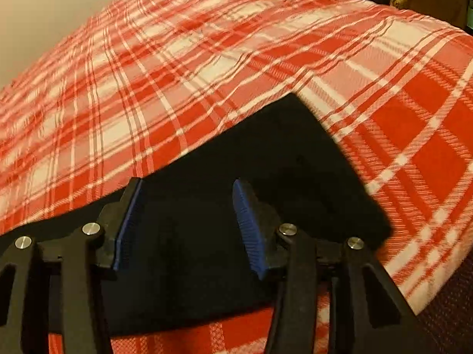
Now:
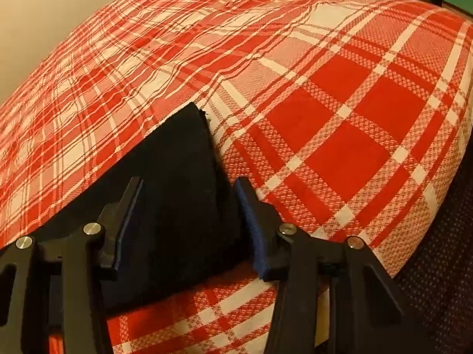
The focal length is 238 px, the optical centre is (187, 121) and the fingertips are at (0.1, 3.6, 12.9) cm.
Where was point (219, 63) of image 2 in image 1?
[299, 58]
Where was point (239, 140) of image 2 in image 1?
[349, 137]
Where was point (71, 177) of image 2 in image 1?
[114, 157]
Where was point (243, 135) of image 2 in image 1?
[352, 133]
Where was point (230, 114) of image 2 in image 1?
[331, 111]
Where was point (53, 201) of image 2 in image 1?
[91, 181]
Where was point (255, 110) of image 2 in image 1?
[355, 109]
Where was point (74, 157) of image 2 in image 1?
[117, 135]
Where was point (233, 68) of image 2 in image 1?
[318, 65]
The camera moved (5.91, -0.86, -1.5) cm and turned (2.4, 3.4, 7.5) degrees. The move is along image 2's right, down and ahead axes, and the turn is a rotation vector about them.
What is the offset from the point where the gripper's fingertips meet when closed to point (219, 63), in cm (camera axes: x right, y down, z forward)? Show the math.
Same point in image 1: (299, 58)
Lens distortion: too large to triangulate
Estimated depth ≈ 23.9 cm
Right of the camera ≈ 3.3 cm
Down from the camera ≈ -6.0 cm
Offset = (right, down, depth) - fingertips = (3.3, -6.0, 23.9) - (0.1, 3.6, 12.9) = (3.2, -9.6, 11.0) cm
Is that point where the fingertips would close? no
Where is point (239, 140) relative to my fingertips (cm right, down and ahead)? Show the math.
Same point in image 1: (349, 137)
Lens distortion: too large to triangulate
Estimated depth ≈ 14.0 cm
Right of the camera = (x - centre x) × depth / focal length = (239 - 187) × 14.0 / 238 = 3.1 cm
Down from the camera = (y - centre y) × depth / focal length = (140 - 121) × 14.0 / 238 = 1.1 cm
Offset = (right, down, depth) - fingertips = (3.1, 1.1, 14.0) - (0.1, 3.6, 12.9) = (3.0, -2.5, 1.1) cm
Is that point where the fingertips would close? no
